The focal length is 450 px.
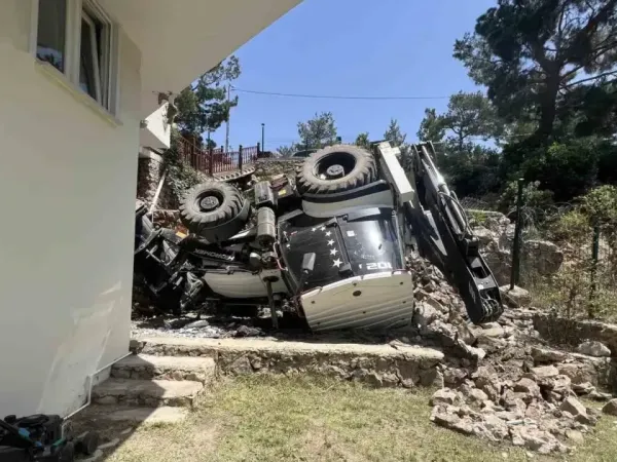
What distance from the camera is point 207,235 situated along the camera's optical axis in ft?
23.6

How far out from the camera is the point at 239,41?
192 inches

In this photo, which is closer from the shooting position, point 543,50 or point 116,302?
point 116,302

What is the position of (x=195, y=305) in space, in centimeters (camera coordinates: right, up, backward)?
(-195, -130, -792)

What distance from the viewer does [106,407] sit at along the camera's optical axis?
4.19m

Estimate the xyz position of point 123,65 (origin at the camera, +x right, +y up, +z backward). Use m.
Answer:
(-1.89, 1.70, -4.71)

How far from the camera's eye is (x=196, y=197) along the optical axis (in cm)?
765

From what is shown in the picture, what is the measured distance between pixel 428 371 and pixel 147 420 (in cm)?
293

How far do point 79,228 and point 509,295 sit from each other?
7.37m

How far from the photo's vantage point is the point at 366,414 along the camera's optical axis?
14.1 feet

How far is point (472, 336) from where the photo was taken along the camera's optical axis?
601 centimetres

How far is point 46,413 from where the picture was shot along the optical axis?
344 centimetres

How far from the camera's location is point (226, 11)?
4338 millimetres

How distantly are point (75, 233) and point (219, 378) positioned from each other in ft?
7.36

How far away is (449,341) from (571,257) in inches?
202

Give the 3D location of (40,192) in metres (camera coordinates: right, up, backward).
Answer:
(-1.84, 0.27, -3.20)

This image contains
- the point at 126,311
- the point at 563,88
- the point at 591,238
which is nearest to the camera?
the point at 126,311

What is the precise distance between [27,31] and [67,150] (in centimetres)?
87

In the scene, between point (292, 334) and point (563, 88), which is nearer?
point (292, 334)

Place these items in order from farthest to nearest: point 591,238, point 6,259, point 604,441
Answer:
point 591,238 > point 604,441 > point 6,259

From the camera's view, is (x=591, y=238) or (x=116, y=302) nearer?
(x=116, y=302)

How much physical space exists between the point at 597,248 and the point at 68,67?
7778mm

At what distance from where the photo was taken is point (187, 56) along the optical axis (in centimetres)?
536
